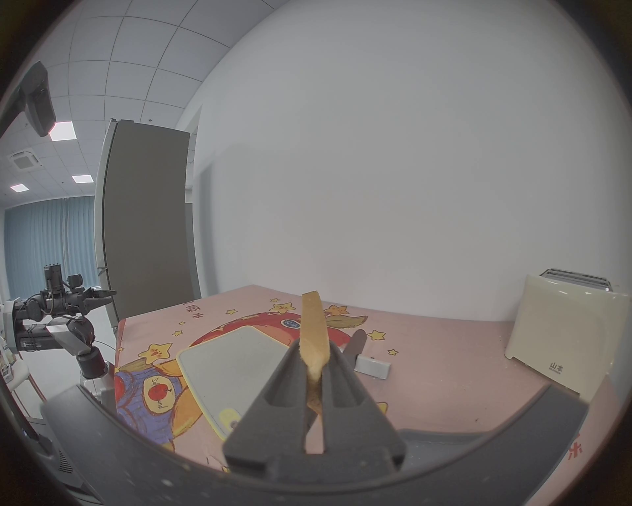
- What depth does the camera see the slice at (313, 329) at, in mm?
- The estimated depth of the slice at (313, 329) from the camera is 80 mm.
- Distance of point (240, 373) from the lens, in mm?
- Point (240, 373) has a depth from the camera of 242 mm.
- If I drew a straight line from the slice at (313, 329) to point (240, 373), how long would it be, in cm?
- The vector from the slice at (313, 329) to point (240, 373) has a length of 26.8 cm.
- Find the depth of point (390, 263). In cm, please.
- From the viewpoint of this photo, point (390, 263) is 44.5 cm away.
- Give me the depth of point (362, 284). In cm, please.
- The camera sees point (362, 284) at a depth of 49.9 cm.
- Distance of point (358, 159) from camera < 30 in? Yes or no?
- Yes
